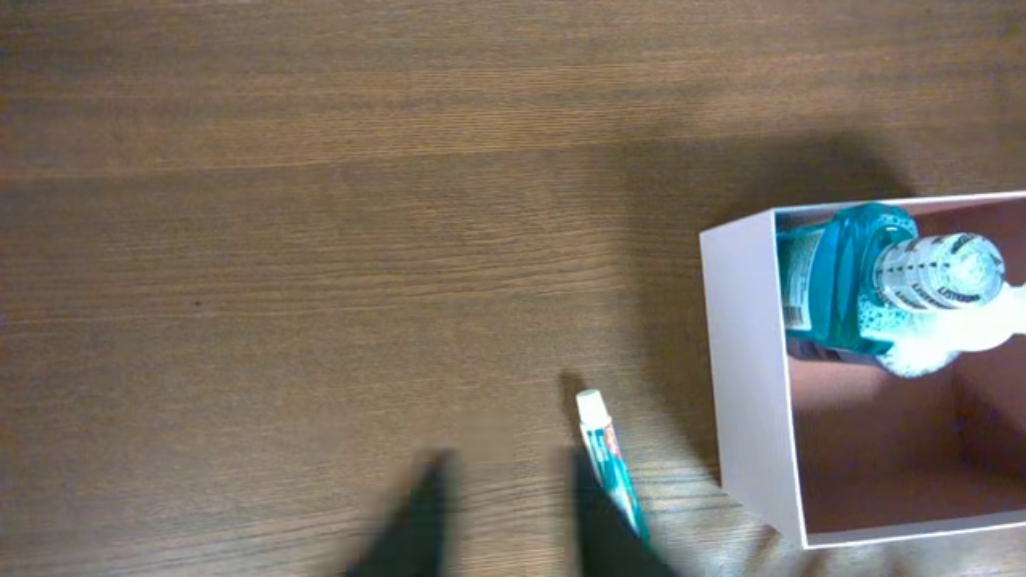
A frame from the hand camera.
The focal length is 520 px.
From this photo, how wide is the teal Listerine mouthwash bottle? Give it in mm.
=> 63
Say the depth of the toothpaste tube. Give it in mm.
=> 352
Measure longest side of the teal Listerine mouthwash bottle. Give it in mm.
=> 100
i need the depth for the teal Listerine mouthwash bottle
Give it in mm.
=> 248
